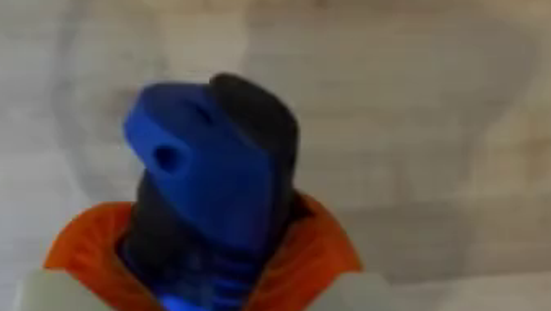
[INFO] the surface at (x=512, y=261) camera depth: 35.6 cm.
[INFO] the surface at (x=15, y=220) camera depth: 31.7 cm.
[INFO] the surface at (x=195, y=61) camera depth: 31.4 cm.
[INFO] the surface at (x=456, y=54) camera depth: 33.1 cm.
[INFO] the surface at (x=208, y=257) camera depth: 16.9 cm.
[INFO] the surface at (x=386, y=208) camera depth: 34.1 cm.
